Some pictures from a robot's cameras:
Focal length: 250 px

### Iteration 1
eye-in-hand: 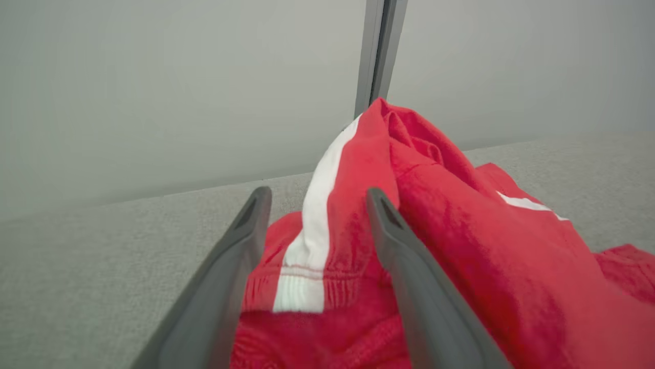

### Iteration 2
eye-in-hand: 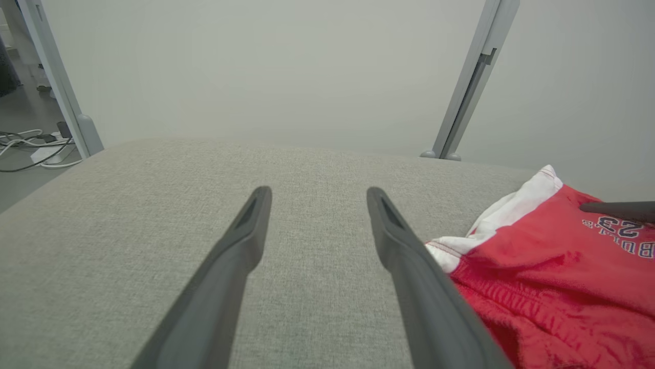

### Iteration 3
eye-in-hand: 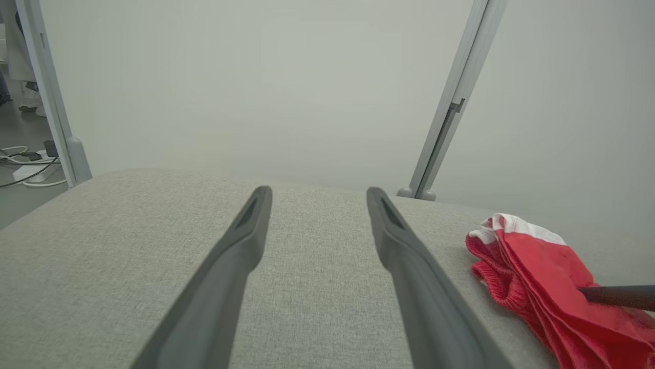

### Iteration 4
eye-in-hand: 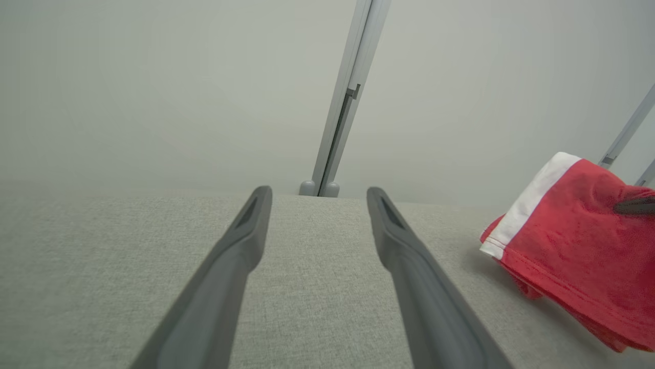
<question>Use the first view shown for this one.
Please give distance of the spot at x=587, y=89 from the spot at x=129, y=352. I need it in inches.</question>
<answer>33.4in</answer>
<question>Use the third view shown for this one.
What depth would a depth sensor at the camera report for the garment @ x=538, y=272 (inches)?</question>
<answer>8.5in</answer>
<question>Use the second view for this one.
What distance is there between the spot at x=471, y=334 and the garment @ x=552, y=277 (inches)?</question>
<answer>5.7in</answer>
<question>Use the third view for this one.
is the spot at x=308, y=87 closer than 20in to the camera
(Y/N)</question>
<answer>N</answer>
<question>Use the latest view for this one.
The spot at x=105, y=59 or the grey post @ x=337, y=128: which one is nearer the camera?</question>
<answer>the spot at x=105, y=59</answer>
